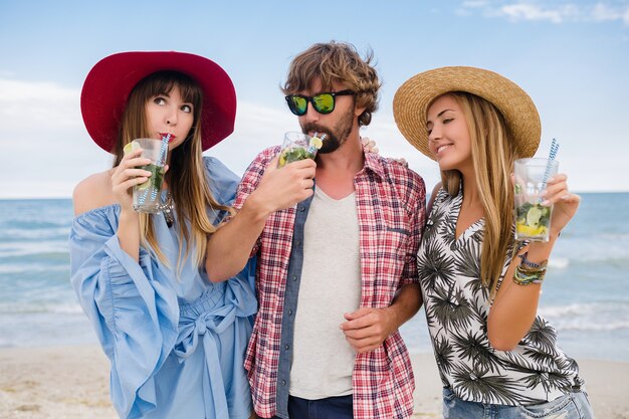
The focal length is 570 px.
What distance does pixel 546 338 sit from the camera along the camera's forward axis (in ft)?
8.46

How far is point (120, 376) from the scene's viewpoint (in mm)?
2568

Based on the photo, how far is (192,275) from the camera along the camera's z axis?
2.75m

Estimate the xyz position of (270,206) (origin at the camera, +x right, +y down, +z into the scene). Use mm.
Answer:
(-188, -13, 2475)

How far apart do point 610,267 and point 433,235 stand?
58.9 feet

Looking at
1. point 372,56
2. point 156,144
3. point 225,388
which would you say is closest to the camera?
point 156,144

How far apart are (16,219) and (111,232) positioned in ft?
105

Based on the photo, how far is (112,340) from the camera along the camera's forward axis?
8.79 feet

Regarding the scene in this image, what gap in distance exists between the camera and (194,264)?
2.75 metres

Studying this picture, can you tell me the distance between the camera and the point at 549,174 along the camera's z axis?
83.5 inches

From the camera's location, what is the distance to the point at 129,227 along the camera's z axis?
99.7 inches

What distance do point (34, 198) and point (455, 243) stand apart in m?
46.6

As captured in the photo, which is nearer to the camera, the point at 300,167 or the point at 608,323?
the point at 300,167

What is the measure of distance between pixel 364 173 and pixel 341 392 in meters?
1.12

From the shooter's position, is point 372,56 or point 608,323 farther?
point 608,323

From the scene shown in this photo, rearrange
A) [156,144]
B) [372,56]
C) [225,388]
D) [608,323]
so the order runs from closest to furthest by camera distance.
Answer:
[156,144] → [225,388] → [372,56] → [608,323]

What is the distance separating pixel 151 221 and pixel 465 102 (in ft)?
5.37

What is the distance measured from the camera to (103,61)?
284cm

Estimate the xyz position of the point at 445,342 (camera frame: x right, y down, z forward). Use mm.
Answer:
(618, 625, 2707)

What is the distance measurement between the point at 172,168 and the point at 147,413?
4.02 ft

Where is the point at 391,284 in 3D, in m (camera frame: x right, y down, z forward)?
(0.39, 0.38, 2.92)

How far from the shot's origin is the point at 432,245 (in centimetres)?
280

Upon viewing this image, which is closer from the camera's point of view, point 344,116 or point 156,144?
point 156,144
